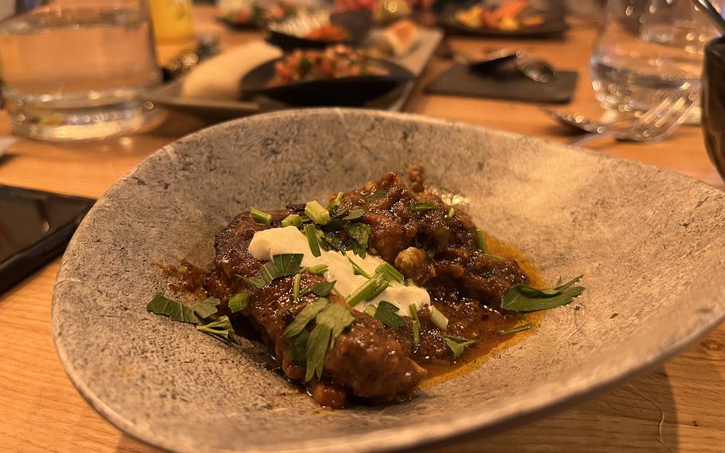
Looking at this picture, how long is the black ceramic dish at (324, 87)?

0.115 m.

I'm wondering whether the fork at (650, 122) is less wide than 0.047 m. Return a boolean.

True

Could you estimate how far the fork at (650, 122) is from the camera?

0.564 m.

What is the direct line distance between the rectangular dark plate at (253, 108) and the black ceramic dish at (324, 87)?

0.049 m.

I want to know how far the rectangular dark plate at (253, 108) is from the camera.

0.522 m.

